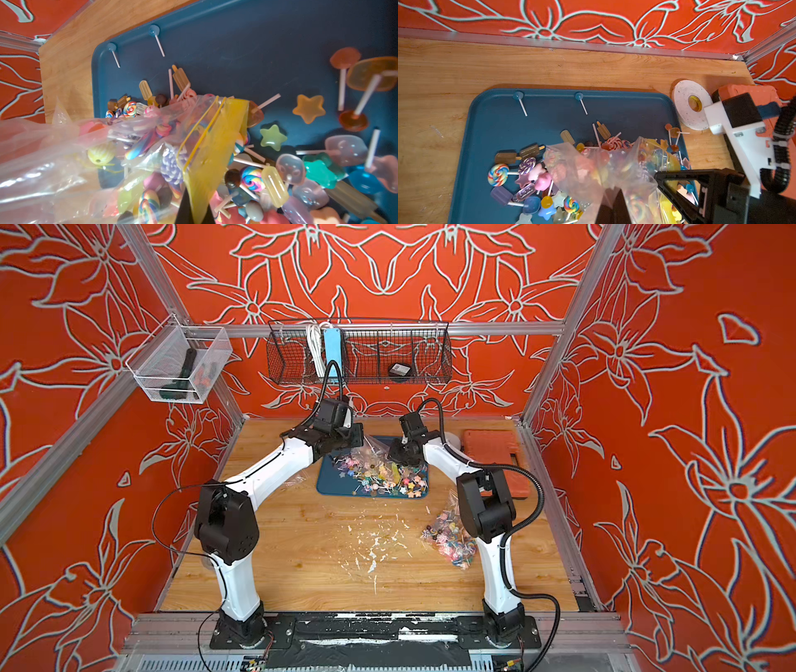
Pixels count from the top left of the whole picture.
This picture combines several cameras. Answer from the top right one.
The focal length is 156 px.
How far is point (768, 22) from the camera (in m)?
0.440
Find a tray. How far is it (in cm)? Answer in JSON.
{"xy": [493, 214], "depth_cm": 20.8}
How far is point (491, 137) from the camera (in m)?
0.237
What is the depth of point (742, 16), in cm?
40.2
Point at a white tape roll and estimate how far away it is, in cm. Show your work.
Location: (686, 108)
Edges: (685, 80), (702, 129)
Span in the image = sqrt((702 - 685)^2 + (129 - 80)^2) = 52 px
Actual span ≈ 12.3 cm
Depth = focal length * actual span / span in the image = 156 * 12.3 / 52 = 36.9 cm
